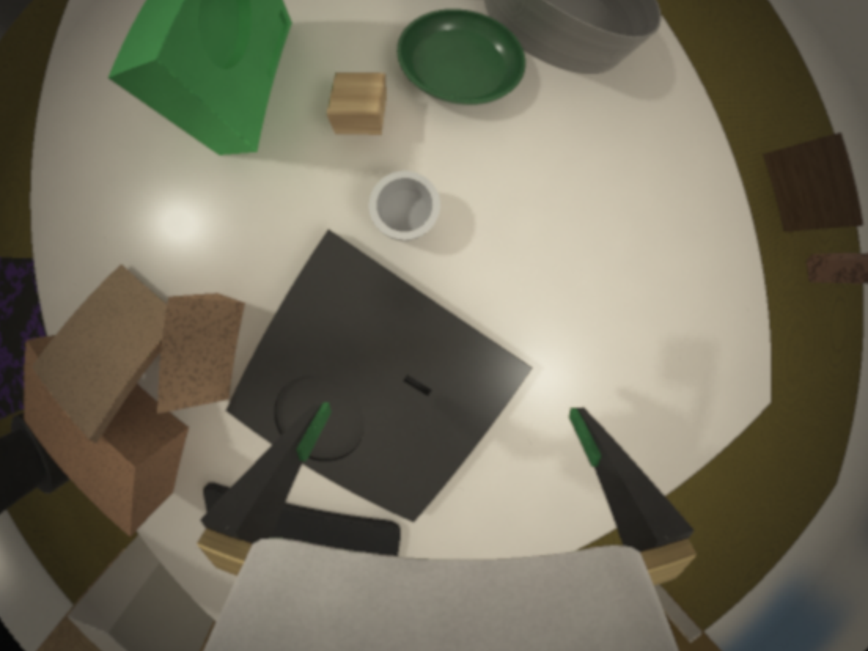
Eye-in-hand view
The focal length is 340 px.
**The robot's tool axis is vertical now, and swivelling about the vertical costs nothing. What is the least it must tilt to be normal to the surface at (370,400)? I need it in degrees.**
1

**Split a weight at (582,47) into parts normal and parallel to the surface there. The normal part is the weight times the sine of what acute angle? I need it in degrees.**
1

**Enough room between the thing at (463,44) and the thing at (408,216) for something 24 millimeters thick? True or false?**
true

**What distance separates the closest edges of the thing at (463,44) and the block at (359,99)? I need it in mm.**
12

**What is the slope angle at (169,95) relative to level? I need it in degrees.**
90

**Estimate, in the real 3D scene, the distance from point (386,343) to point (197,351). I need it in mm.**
104

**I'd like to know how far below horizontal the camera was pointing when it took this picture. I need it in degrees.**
81

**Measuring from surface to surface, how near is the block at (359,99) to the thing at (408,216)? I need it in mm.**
32

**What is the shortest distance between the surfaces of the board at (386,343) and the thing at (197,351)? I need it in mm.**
5

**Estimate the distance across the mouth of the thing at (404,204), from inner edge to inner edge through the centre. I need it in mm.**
27

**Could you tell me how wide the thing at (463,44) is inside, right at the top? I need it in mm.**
74

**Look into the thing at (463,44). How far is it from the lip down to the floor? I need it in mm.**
12

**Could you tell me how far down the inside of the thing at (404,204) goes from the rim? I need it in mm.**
18

